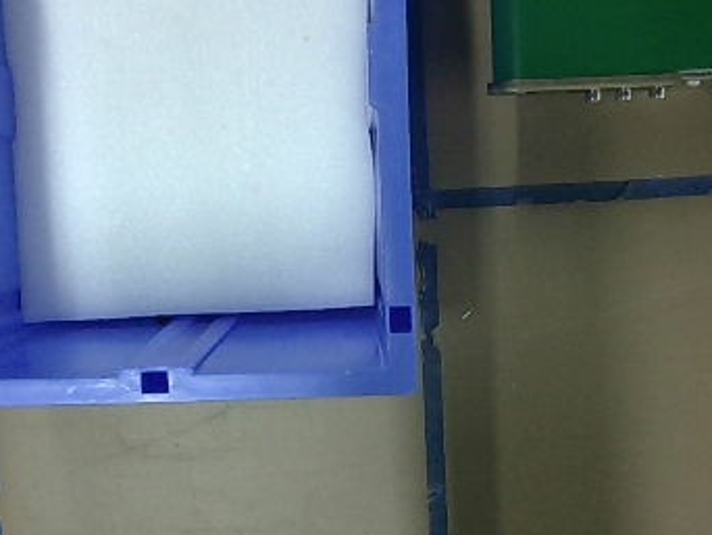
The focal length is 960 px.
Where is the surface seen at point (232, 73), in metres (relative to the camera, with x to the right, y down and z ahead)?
(-0.059, -0.092, 0.464)

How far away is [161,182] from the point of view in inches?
18.42

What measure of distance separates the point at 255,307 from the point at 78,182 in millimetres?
104

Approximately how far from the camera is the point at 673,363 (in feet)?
1.668

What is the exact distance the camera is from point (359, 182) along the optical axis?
0.468 metres

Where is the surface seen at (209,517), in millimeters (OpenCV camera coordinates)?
(-80, 136, 522)

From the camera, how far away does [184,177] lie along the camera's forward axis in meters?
0.468

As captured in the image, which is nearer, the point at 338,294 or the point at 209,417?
the point at 338,294

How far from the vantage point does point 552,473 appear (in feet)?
1.691

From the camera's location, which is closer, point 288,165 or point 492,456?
point 288,165

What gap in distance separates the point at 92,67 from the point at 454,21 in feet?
0.592

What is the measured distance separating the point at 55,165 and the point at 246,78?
0.101 m

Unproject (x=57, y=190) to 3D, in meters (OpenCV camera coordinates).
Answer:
(-0.144, -0.037, 0.468)

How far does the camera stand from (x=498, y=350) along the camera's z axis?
0.510m

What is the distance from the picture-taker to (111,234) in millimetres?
470

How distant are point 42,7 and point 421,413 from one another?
277 mm

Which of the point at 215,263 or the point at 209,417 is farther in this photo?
the point at 209,417

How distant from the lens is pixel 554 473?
515 mm

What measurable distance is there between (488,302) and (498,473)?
0.306 ft

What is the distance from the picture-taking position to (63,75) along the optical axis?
464 mm
